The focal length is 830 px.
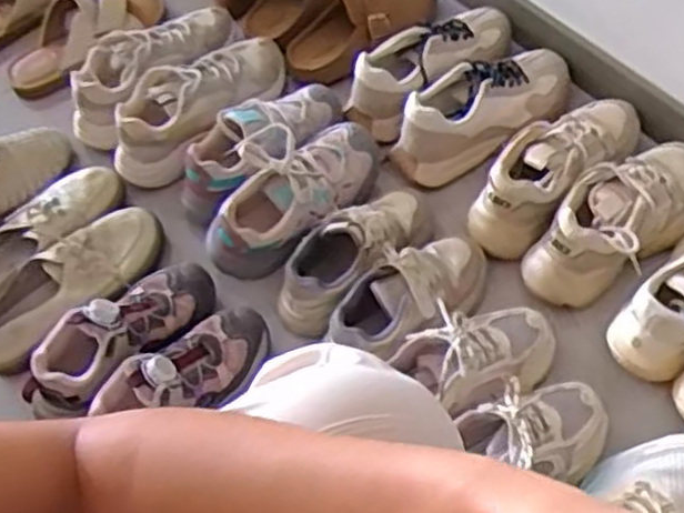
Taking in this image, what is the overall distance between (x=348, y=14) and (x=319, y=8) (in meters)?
0.045

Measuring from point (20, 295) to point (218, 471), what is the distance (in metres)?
0.681

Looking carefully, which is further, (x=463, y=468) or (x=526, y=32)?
(x=526, y=32)

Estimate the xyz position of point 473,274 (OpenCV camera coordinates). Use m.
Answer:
(0.148, 0.021, 0.928)

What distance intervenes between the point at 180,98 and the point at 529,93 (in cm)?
42.8

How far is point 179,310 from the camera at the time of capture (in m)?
0.911

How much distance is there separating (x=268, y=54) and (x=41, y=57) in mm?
321

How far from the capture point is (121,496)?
0.365 metres

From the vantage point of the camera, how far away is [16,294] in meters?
0.950

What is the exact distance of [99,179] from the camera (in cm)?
103.1

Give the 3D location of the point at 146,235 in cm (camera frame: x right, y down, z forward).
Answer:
(-23.0, -2.4, 98.7)

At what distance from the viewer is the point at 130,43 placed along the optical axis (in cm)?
107.9

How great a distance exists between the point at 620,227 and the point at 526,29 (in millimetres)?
331

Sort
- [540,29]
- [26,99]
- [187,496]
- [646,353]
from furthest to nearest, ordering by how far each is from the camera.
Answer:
1. [26,99]
2. [540,29]
3. [646,353]
4. [187,496]

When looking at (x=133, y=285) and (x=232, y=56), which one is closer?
(x=133, y=285)

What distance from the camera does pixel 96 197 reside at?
1.025 meters

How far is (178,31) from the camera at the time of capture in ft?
3.708

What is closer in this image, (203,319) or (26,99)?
(203,319)

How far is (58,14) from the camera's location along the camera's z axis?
125.6cm

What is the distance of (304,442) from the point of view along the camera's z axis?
1.152 ft

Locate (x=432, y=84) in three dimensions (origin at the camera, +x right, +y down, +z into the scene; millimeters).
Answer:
(111, -210, 1012)

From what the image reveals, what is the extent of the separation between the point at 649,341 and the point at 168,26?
74.5 centimetres

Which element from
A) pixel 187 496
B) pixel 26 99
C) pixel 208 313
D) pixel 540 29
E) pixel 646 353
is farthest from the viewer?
pixel 26 99
